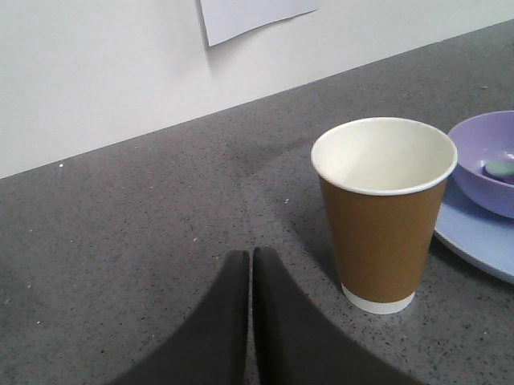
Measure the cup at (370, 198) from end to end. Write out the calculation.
Actual span ≈ 13.6 cm
Edges: (343, 291), (395, 118)
Span in pixels = √((395 − 343)² + (291 − 118)²) = 181 px
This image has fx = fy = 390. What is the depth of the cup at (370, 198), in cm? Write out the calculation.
Distance from the camera = focal length × actual span / span in pixels = 390 × 13.6 / 181 = 29.3 cm
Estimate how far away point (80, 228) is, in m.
0.428
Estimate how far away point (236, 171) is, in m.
0.472
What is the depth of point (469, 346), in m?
0.263
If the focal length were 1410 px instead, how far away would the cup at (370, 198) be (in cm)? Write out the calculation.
Distance from the camera = focal length × actual span / span in pixels = 1410 × 13.6 / 181 = 105.9 cm
